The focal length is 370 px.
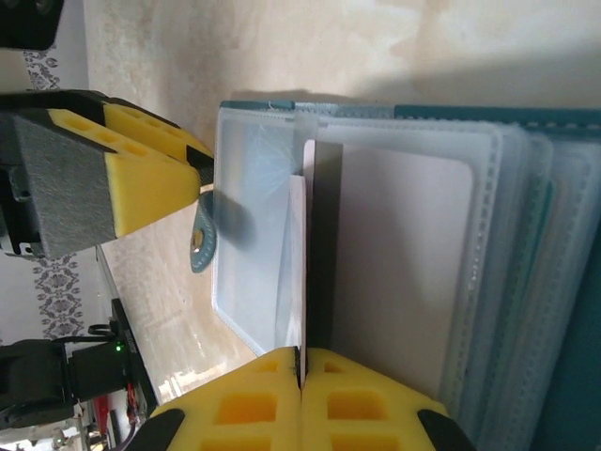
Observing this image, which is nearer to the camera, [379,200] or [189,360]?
[379,200]

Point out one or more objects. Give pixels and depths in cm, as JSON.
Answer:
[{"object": "card holder", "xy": [563, 310], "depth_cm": 6.4}]

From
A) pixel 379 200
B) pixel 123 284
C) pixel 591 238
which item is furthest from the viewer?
pixel 123 284

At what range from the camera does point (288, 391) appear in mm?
69

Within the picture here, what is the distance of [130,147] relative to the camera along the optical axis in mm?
154

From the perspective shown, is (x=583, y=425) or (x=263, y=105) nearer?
(x=583, y=425)

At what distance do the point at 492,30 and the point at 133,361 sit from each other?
48.3 centimetres

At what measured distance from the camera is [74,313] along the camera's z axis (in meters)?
0.741

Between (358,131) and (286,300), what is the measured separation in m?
0.061

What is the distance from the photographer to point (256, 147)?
134mm

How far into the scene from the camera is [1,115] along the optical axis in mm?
133

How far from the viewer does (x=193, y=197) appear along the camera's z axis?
0.549ft

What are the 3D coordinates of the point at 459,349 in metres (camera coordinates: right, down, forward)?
(0.032, 0.024, 0.075)

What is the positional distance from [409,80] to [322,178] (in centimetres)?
3.3

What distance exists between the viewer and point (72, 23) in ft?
1.741

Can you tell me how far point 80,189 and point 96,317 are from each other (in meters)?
0.745

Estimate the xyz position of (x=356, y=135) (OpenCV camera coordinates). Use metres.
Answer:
(0.014, -0.024, 0.093)

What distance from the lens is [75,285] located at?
0.716m
